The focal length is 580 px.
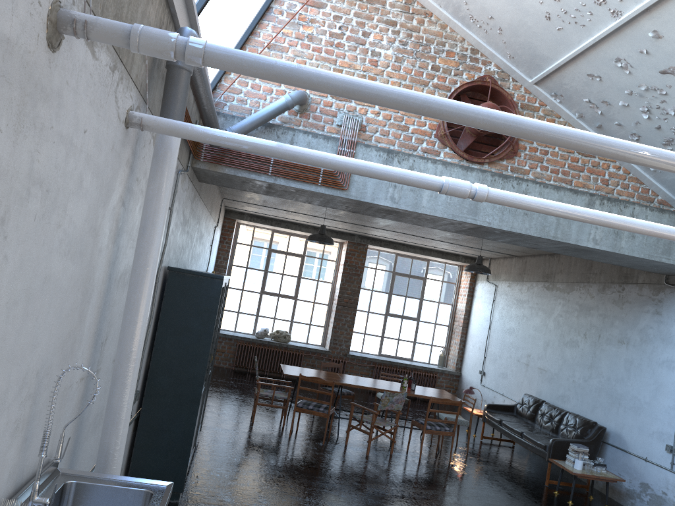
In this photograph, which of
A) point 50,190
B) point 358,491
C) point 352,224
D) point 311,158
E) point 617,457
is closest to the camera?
point 50,190

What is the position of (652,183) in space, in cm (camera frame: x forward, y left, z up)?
(730, -394, 87)

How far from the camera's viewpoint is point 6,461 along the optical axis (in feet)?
7.91

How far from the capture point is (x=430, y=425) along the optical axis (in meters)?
9.30

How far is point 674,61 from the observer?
5.43m

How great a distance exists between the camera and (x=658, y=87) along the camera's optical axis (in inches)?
230

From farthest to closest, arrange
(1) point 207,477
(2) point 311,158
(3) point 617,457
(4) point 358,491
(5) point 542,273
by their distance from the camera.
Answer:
(5) point 542,273
(3) point 617,457
(4) point 358,491
(1) point 207,477
(2) point 311,158

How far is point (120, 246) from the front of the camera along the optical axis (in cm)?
375

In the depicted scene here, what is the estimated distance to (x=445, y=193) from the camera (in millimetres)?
3597

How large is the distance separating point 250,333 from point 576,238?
1011 centimetres

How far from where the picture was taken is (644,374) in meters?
8.65

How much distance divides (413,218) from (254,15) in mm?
3044

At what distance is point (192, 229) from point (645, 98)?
5586 millimetres

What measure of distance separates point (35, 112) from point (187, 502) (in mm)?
4870

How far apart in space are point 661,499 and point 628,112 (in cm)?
520

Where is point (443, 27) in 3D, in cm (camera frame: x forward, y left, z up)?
(711, -129, 274)

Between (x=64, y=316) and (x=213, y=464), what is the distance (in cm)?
487

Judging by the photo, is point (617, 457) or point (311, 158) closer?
point (311, 158)

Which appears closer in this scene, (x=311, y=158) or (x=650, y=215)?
(x=311, y=158)

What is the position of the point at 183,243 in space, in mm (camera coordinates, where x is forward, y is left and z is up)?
(7146, 1882, 117)

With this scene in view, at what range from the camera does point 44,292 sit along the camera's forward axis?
2.49m

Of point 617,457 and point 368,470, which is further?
point 617,457

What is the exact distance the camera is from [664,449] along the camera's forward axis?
8.00 metres
